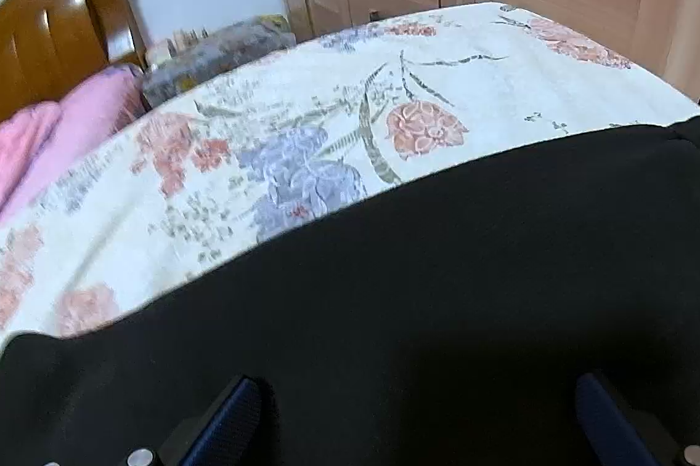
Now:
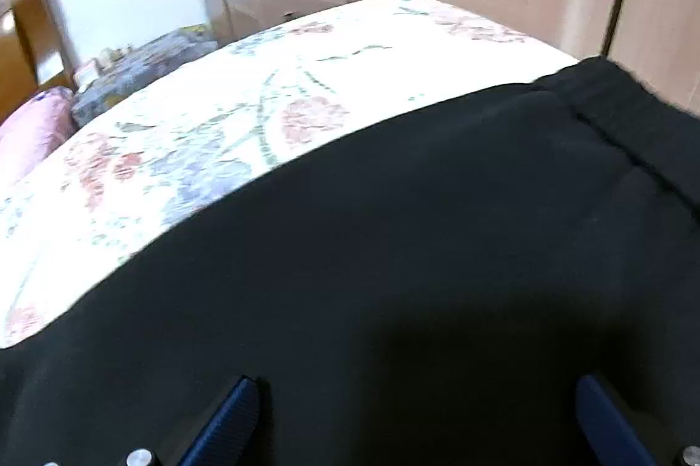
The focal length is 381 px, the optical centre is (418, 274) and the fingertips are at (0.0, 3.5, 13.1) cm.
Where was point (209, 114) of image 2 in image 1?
[306, 108]
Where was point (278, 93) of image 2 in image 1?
[383, 94]
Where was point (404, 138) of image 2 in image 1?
[557, 168]
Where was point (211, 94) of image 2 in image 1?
[305, 87]
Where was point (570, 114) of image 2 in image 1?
out of view
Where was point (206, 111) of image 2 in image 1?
[302, 105]
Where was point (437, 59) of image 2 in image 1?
[548, 77]
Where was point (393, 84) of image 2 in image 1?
[507, 99]
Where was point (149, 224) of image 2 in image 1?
[237, 222]
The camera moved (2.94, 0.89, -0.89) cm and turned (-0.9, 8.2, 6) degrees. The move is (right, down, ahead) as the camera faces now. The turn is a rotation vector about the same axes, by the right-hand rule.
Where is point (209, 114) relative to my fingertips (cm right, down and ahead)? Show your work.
Match in image 1: (306, 108)
Lens distortion: too large to triangulate
Depth ~ 22.0 cm
Right of the camera ~ -14.6 cm
Down from the camera ~ -11.2 cm
Offset = (right, down, depth) - fingertips = (-14.6, -11.2, 22.0) - (0.0, 3.5, 13.1) = (-14.6, -14.7, 8.9) cm
Would the fingertips close on that exact spot? no
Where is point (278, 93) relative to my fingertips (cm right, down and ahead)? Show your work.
Match in image 1: (383, 94)
Lens distortion: too large to triangulate
Depth ~ 23.0 cm
Right of the camera ~ -9.8 cm
Down from the camera ~ -12.6 cm
Offset = (right, down, depth) - fingertips = (-9.8, -12.6, 23.0) - (0.0, 3.5, 13.1) = (-9.8, -16.1, 9.9) cm
Would the fingertips close on that exact spot? no
